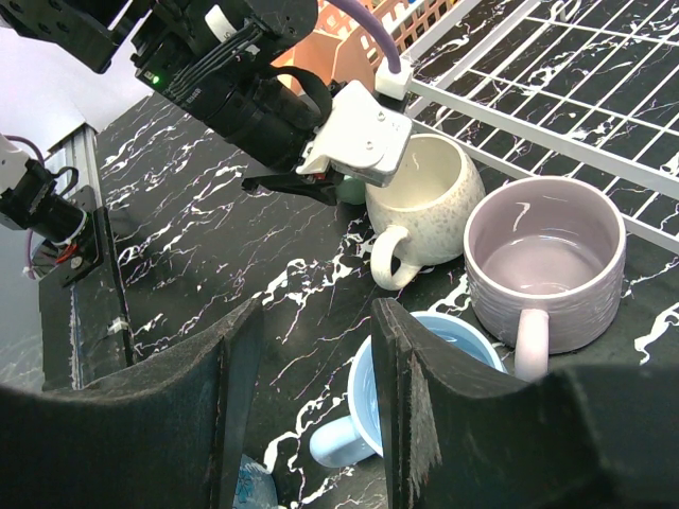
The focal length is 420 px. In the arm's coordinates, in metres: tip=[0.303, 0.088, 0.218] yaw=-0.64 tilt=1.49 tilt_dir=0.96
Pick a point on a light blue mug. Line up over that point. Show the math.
Light blue mug: at (364, 392)
Spot straight below the gripper: (429, 425)
Offset right in the image ~ -0.025 m
Offset up in the image ~ 0.006 m
Image right, in the arm's axes = (cos(yaw), sin(yaw)) = (cos(-0.64), sin(-0.64)) = (0.802, -0.597)
Image up, in the arm's axes = (-sin(yaw), cos(yaw)) = (0.597, 0.802)
Move = offset right * image right + offset up * image up = -0.025 * (0.802, -0.597) + 0.006 * (0.597, 0.802) = (-0.016, 0.020) m
Target = tip + move = (0.303, 0.088) + (-0.016, 0.020) = (0.287, 0.108) m
Length of the move = sqrt((-0.016)**2 + 0.020**2) = 0.026 m
Lined up before moving (within 0.02 m)? 0.026 >= 0.02, so no
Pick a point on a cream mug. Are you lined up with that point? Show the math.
Cream mug: at (419, 195)
Spot straight below the gripper: (429, 425)
Offset right in the image ~ 0.026 m, ignoring height (the point only appears left of the landing spot because of the viewpoint)
Offset up in the image ~ 0.173 m
Image right, in the arm's axes = (cos(yaw), sin(yaw)) = (cos(-0.64), sin(-0.64)) = (0.802, -0.597)
Image up, in the arm's axes = (-sin(yaw), cos(yaw)) = (0.597, 0.802)
Move = offset right * image right + offset up * image up = 0.026 * (0.802, -0.597) + 0.173 * (0.597, 0.802) = (0.124, 0.123) m
Target = tip + move = (0.303, 0.088) + (0.124, 0.123) = (0.427, 0.211) m
Length of the move = sqrt(0.124**2 + 0.123**2) = 0.175 m
Lined up (within 0.02 m)? 0.175 >= 0.02, so no
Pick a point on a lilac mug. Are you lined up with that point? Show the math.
Lilac mug: at (541, 256)
Spot straight below the gripper: (429, 425)
Offset right in the image ~ 0.107 m
Offset up in the image ~ 0.114 m
Image right, in the arm's axes = (cos(yaw), sin(yaw)) = (cos(-0.64), sin(-0.64)) = (0.802, -0.597)
Image up, in the arm's axes = (-sin(yaw), cos(yaw)) = (0.597, 0.802)
Move = offset right * image right + offset up * image up = 0.107 * (0.802, -0.597) + 0.114 * (0.597, 0.802) = (0.154, 0.028) m
Target = tip + move = (0.303, 0.088) + (0.154, 0.028) = (0.457, 0.116) m
Length of the move = sqrt(0.154**2 + 0.028**2) = 0.157 m
Lined up (within 0.02 m)? 0.157 >= 0.02, so no
